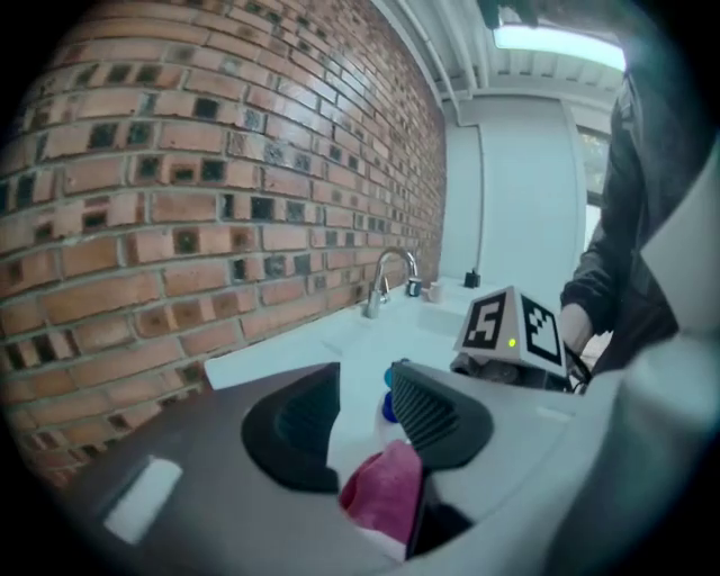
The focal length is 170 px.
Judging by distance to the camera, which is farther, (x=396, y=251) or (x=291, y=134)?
(x=396, y=251)

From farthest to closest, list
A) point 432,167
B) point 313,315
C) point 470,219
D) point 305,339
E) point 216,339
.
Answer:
point 470,219 → point 432,167 → point 313,315 → point 305,339 → point 216,339

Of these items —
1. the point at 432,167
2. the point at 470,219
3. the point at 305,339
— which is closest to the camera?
the point at 305,339

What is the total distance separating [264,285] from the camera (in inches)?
13.12

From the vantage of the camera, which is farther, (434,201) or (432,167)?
(434,201)

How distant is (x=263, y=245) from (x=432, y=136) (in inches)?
57.78

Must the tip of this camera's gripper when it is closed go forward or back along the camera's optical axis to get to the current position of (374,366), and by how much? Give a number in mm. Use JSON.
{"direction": "forward", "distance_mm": 276}

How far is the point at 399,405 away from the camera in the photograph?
87mm

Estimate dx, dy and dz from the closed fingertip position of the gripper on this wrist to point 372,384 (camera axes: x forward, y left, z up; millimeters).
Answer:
(223, -15, -162)

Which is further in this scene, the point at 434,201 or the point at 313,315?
the point at 434,201

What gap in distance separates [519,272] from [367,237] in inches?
63.54

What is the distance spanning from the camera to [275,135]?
0.262 meters

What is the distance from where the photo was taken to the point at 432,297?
82.1cm

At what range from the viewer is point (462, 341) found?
14.8cm

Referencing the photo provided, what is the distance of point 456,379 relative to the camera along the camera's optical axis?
0.067 metres

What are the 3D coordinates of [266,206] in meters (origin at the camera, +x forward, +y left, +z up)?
(0.298, 0.193, 0.157)

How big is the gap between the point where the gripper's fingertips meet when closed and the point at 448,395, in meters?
0.061

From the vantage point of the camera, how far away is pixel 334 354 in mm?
397

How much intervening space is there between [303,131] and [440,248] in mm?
1599

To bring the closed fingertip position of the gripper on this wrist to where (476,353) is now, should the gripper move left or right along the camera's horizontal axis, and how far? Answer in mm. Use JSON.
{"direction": "right", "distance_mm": 88}

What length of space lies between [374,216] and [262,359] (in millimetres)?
566

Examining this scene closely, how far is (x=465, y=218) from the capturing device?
4.863 ft

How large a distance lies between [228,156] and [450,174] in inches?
75.73

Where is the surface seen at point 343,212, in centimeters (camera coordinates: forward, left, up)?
(47.7, 5.4, 21.3)

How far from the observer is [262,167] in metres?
0.268

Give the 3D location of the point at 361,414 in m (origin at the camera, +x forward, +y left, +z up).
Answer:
(0.258, 0.001, -0.232)

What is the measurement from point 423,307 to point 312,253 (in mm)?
566
